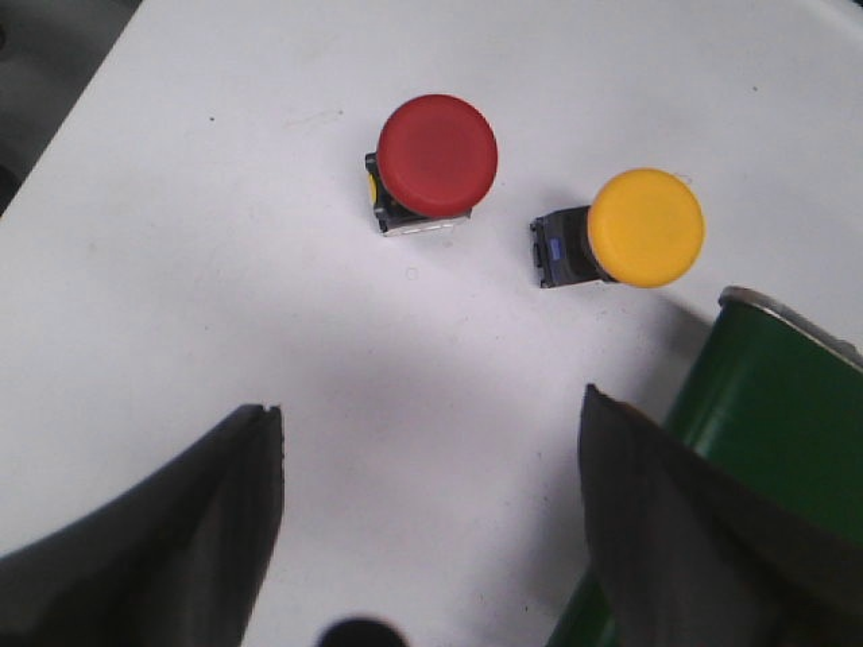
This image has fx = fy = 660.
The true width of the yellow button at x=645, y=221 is 1.5 inches.
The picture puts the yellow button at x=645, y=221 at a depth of 8.5 inches.
